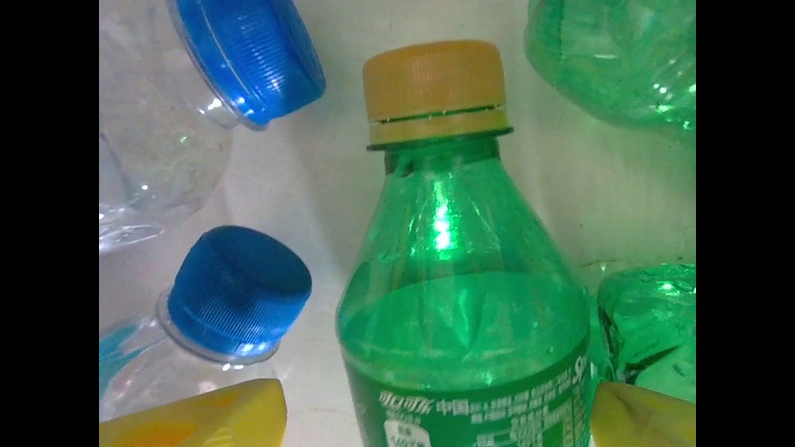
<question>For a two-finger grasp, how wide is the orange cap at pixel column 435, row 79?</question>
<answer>17 millimetres.</answer>
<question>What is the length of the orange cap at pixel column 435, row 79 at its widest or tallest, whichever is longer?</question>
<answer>29 millimetres.</answer>
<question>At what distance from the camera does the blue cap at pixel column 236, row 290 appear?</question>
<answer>98 millimetres.</answer>
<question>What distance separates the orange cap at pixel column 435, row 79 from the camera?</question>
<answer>77 millimetres.</answer>
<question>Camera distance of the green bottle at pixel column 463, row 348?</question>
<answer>77 millimetres.</answer>
